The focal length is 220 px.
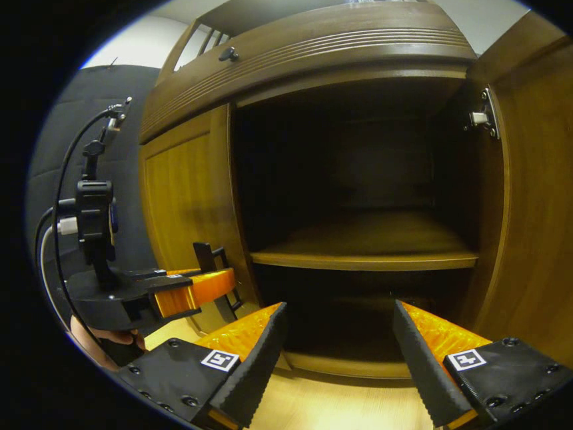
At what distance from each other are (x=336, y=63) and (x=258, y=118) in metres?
0.148

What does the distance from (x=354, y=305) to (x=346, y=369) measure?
213 mm

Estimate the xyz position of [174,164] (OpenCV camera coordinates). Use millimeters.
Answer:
(-177, -84, 285)

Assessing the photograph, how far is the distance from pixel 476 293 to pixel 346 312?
1.248 ft

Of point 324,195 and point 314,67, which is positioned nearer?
point 314,67

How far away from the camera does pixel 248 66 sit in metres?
0.197

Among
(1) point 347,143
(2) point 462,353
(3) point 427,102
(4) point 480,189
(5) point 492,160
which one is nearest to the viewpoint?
(2) point 462,353

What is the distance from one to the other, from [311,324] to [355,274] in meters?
0.201

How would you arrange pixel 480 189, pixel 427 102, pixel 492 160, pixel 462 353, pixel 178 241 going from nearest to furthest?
pixel 462 353, pixel 492 160, pixel 480 189, pixel 427 102, pixel 178 241

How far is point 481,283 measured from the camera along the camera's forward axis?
12.9cm

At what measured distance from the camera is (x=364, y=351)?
327 millimetres

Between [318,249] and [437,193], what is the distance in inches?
11.58

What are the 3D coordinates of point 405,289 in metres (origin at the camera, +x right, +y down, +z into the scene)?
(0.310, 0.233, 0.478)

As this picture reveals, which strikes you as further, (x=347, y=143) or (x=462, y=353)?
(x=347, y=143)

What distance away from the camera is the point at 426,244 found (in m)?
0.203

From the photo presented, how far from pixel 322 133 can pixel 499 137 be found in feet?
1.350

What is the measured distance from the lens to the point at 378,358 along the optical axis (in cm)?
29.5

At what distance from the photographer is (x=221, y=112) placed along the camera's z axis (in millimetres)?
228

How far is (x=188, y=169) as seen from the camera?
0.273m

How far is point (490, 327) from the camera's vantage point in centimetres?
9.8

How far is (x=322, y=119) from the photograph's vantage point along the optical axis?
15.37 inches

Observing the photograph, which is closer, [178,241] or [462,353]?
[462,353]

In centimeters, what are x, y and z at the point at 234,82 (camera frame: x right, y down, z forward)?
(-7.6, -17.9, 20.9)
